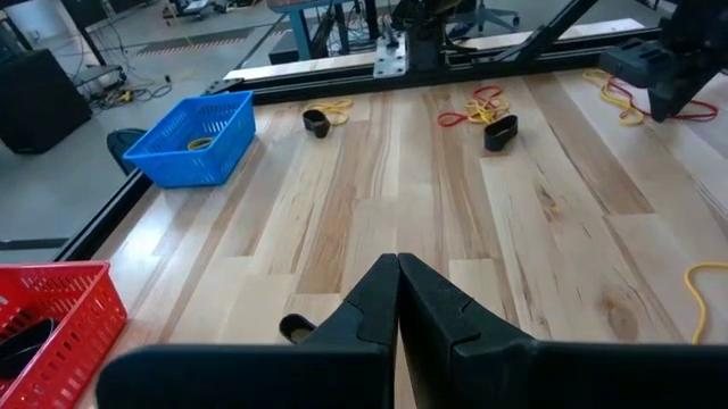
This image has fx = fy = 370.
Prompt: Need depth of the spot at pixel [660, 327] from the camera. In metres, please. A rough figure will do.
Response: approximately 0.24 m

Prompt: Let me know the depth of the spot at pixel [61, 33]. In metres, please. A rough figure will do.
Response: approximately 3.86 m

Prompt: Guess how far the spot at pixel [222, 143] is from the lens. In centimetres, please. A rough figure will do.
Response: approximately 43 cm

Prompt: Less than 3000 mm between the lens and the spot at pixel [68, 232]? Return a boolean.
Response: true

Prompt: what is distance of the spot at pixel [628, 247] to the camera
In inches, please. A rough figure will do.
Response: approximately 11 in

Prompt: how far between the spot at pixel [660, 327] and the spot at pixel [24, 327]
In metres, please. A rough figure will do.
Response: approximately 0.49 m

